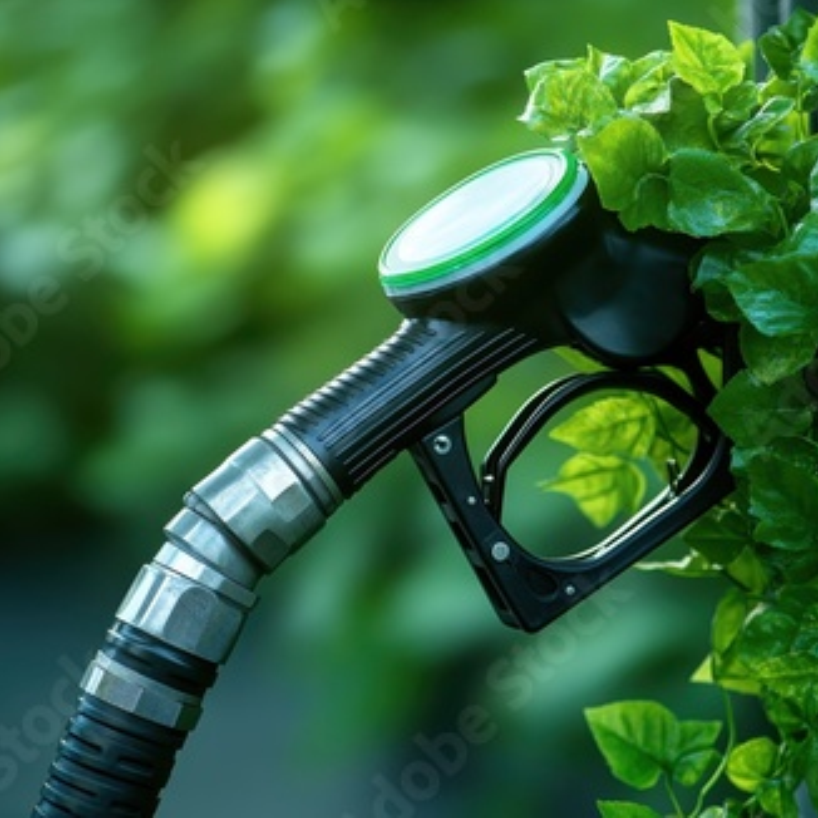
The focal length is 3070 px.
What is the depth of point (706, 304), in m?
1.286
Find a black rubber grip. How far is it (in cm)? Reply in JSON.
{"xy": [400, 395], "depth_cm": 129.6}
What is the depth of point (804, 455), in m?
1.261
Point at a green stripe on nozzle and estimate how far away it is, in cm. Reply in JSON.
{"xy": [480, 222], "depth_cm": 130.7}
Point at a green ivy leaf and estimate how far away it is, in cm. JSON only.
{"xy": [799, 292], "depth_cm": 123.0}
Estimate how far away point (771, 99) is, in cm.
129.6
